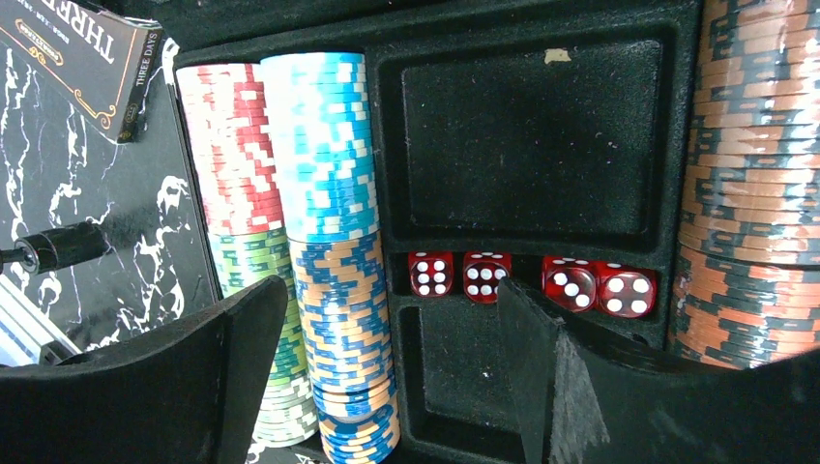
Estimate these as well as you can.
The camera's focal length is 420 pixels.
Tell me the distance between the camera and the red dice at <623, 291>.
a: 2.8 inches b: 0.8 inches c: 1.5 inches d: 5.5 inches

d

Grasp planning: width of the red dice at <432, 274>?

0.7 inches.

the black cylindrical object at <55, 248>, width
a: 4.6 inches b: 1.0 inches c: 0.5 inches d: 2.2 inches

b

